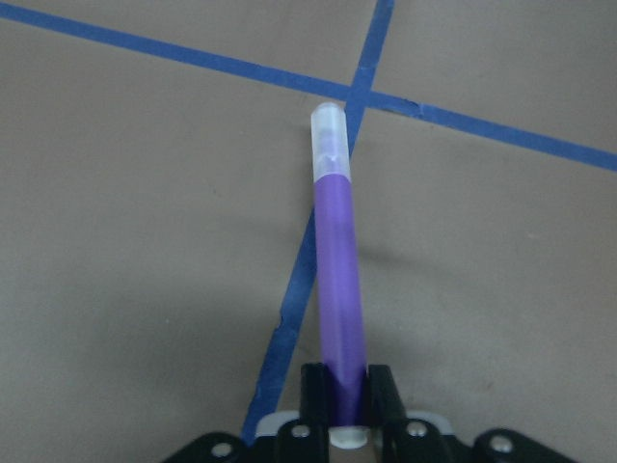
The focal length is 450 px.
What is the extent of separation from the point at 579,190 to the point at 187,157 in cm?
18.6

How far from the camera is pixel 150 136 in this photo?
0.699 feet

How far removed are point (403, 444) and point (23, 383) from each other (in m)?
0.147

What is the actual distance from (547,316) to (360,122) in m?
0.122

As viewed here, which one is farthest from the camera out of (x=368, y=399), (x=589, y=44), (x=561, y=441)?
(x=589, y=44)

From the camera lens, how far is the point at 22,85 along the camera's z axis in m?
0.221

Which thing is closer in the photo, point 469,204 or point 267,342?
point 267,342

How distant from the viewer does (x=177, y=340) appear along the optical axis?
0.178 metres

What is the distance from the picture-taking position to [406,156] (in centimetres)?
21.4

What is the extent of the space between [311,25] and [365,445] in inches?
8.35

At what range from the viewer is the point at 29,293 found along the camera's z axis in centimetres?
18.3

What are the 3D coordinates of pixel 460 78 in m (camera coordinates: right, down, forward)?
(0.078, -0.081, 0.233)

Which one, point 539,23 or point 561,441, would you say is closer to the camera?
point 561,441

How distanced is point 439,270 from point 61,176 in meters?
0.175

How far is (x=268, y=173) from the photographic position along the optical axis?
208 millimetres

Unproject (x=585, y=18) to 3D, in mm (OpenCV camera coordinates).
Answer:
(156, -122, 253)

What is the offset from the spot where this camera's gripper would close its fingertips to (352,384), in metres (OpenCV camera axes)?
(0.001, -0.010, -0.019)

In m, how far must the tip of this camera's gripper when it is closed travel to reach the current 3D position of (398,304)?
0.045

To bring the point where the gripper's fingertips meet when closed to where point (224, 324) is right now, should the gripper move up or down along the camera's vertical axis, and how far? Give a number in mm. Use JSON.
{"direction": "up", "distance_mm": 20}

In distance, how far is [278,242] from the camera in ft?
0.641

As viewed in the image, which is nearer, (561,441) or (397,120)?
(561,441)

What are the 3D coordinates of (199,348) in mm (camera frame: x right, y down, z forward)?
(-44, 46, 177)

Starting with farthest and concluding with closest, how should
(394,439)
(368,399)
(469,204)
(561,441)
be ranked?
1. (469,204)
2. (561,441)
3. (368,399)
4. (394,439)

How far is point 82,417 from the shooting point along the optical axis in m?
0.167

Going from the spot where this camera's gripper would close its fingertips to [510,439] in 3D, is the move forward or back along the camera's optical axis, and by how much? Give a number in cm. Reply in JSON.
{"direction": "back", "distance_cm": 5.4}

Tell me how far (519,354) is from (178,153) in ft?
0.567

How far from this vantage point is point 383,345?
180mm
